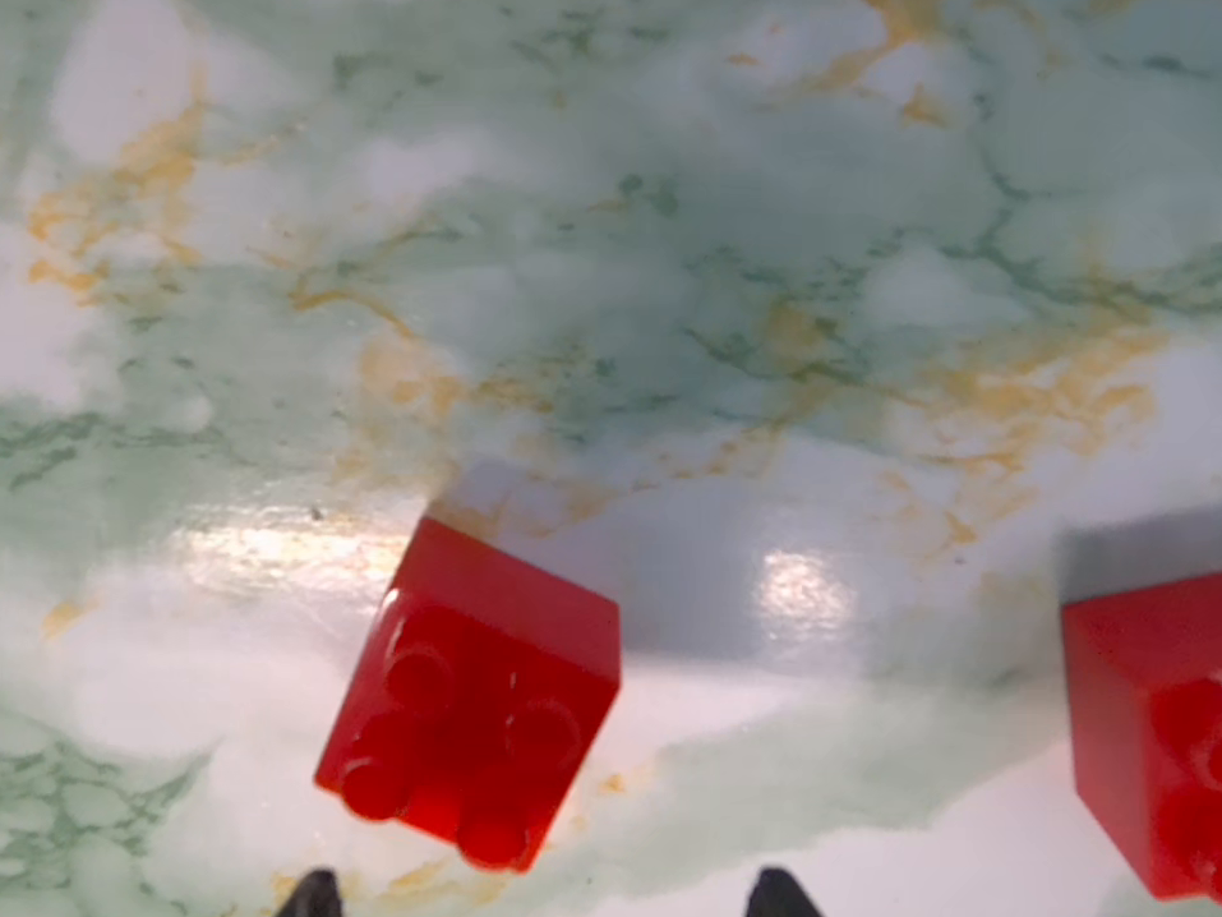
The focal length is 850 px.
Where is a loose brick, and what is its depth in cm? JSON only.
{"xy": [471, 692], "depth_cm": 10.6}
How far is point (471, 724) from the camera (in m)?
0.107
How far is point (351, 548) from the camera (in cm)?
12.6
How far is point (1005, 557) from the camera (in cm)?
12.0
